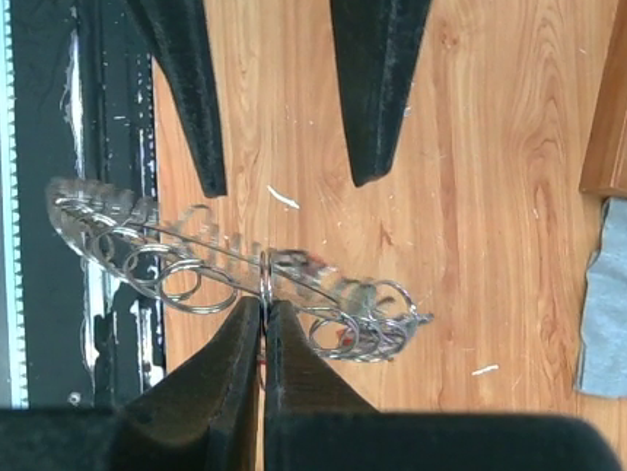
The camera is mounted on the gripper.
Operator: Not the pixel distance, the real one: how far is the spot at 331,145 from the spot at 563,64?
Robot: About 24.2 centimetres.
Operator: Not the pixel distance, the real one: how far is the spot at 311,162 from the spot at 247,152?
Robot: About 5.9 centimetres.
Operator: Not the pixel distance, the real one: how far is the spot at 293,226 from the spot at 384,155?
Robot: About 39.6 centimetres.
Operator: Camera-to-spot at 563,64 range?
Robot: About 55.5 centimetres.
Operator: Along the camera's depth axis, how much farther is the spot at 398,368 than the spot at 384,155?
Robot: About 40.7 centimetres.
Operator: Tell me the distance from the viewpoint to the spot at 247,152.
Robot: About 50.8 centimetres.
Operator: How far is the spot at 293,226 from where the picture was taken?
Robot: About 51.4 centimetres.
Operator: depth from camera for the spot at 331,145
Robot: About 51.9 centimetres.
